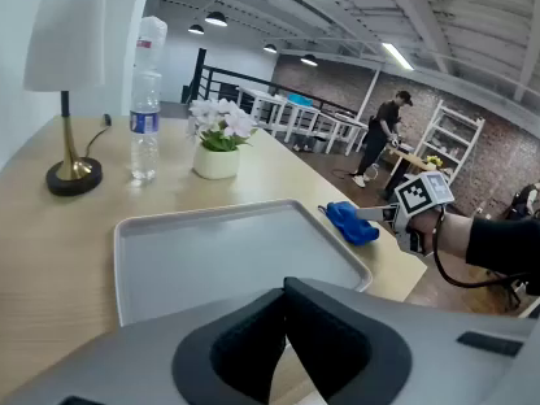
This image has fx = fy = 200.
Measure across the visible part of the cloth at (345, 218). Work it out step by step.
Actual size ≈ 14.2 cm
Opposite edges: (329, 202), (368, 242)
Apparent size = √((368 − 329)² + (242 − 202)²) = 56 px
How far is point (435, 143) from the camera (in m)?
3.78
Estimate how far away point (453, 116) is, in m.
3.45
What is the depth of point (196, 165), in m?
0.49
